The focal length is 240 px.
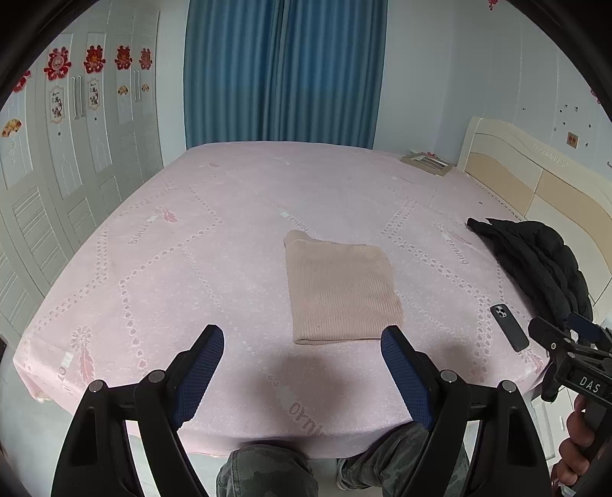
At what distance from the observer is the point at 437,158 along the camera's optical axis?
173.9 cm

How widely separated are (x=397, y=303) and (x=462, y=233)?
0.604 m

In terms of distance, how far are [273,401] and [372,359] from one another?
0.171 meters

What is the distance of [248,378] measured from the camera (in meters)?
0.323

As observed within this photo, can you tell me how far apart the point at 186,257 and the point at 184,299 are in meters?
0.140

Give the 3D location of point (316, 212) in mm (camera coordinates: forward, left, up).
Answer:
(730, -43, 167)

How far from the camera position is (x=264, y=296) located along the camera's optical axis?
45.4 centimetres

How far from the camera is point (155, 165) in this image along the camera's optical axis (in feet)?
6.436

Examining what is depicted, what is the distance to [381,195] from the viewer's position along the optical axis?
0.901 m

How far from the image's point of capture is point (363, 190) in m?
0.917

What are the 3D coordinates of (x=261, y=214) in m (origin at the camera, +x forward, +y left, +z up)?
(0.701, 0.126, 0.156)

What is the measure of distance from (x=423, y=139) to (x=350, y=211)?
2094 millimetres

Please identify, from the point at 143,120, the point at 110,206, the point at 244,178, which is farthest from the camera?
the point at 143,120

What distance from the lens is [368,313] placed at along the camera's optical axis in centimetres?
37.6

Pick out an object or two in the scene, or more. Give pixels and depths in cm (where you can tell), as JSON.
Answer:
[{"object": "pink bed", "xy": [214, 268], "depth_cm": 50.9}, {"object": "black puffer jacket", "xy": [536, 264]}, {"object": "beige knitted garment", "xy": [340, 291], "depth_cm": 41.3}, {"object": "black phone", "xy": [510, 327]}]

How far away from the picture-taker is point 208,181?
0.903m

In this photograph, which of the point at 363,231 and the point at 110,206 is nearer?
the point at 363,231

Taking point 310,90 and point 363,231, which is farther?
point 310,90
